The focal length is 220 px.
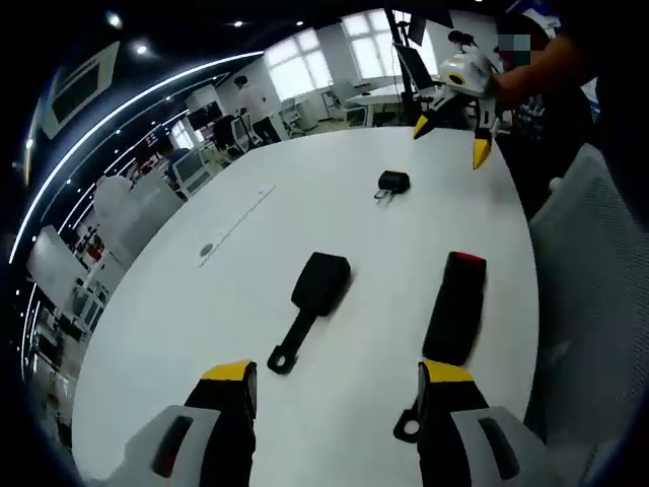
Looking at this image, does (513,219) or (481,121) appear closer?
(481,121)

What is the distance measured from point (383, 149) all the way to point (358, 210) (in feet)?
0.915

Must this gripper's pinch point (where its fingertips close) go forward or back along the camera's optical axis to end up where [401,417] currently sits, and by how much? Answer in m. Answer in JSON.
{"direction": "forward", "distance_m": 0.037}

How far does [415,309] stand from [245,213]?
43.1cm

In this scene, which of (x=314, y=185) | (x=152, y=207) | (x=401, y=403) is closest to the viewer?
(x=401, y=403)

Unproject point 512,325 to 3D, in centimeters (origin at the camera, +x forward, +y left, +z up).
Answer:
(17.2, -20.2, -7.7)

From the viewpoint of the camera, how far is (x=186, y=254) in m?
0.454

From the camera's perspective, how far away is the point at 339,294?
0.876 ft

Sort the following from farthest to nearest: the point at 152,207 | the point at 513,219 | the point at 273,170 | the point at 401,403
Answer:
the point at 152,207 > the point at 273,170 > the point at 513,219 > the point at 401,403

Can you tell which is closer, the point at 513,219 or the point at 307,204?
the point at 513,219

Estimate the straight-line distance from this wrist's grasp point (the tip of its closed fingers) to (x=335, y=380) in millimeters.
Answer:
107

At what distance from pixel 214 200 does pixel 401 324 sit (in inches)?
26.92

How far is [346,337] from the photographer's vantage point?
0.227 meters

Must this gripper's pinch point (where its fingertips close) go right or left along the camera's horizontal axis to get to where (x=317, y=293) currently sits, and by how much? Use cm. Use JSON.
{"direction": "left", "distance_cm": 2.3}

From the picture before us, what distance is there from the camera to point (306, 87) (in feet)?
11.742

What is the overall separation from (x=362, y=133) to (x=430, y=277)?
62.6 cm

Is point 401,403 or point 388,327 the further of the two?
point 388,327

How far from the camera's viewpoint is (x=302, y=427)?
6.61 inches

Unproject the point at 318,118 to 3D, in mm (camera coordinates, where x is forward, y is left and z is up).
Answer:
(3881, 329, 2963)

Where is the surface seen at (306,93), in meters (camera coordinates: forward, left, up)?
(3.588, 0.589, 3.489)

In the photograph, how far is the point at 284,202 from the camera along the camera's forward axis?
0.459 meters

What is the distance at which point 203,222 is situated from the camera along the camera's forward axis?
1.770 feet

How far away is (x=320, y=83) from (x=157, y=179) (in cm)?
428.8

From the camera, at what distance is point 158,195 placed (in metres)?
0.744

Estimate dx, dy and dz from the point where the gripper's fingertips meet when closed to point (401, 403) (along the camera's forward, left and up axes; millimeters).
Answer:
(49, -61, -82)

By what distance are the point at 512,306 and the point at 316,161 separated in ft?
1.889

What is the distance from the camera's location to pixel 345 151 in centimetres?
57.6
